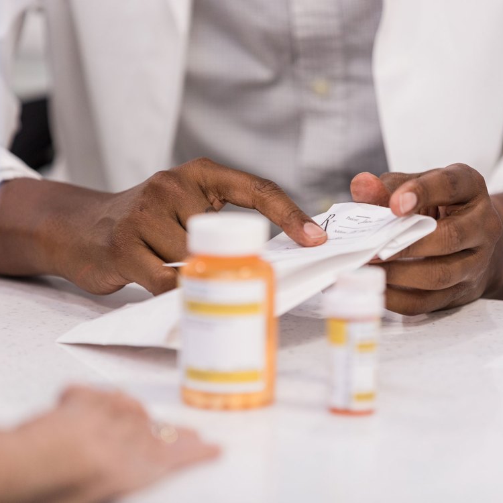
The true length of the white bottle cap at [227, 234], not its pixel size, is 4 cm.
Out of the pill bottle label at [224, 335] and the paper on counter at [286, 264], closest to the camera is the pill bottle label.
A gripper closing on the pill bottle label at [224, 335] needs an opening of about 6 cm.
